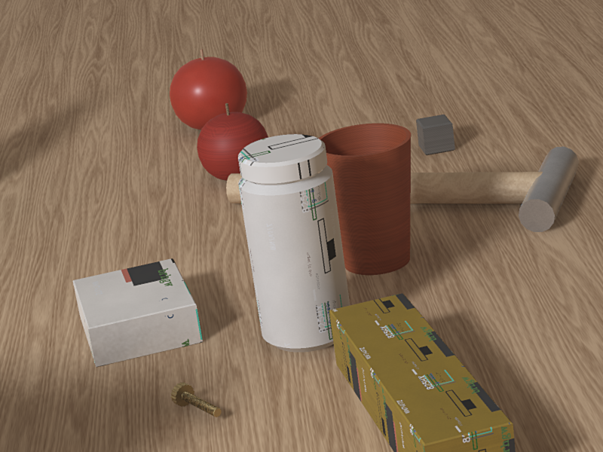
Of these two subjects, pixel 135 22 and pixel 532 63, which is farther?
pixel 135 22

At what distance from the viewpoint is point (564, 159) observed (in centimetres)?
119.1

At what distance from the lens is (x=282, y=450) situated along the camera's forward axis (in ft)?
2.901

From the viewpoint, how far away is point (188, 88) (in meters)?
1.418

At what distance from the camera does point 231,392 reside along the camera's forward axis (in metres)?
0.959

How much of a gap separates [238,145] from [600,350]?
1.432ft

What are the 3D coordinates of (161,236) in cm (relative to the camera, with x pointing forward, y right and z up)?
(121.8, -11.2, -0.9)

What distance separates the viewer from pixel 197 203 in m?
1.277

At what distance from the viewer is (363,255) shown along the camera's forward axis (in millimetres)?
1089

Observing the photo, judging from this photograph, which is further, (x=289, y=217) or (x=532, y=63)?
(x=532, y=63)

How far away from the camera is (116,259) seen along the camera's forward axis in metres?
1.186

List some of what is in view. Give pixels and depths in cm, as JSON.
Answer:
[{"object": "box", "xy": [137, 312], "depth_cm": 101.7}]

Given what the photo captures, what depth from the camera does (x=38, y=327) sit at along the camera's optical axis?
1.088 metres

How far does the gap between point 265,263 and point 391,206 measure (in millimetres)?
137

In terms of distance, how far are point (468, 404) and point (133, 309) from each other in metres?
0.286

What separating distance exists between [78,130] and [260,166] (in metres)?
0.598

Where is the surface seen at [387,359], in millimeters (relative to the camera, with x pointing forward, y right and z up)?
(885, 50, -78)
